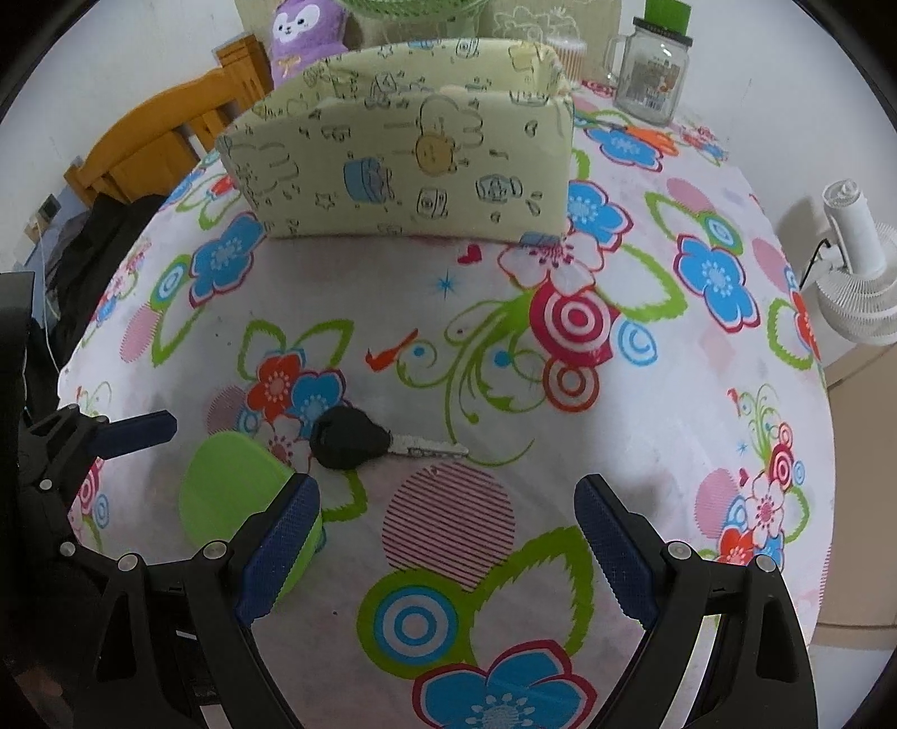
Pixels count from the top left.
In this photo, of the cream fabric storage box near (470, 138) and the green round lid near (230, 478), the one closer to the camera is the cream fabric storage box.
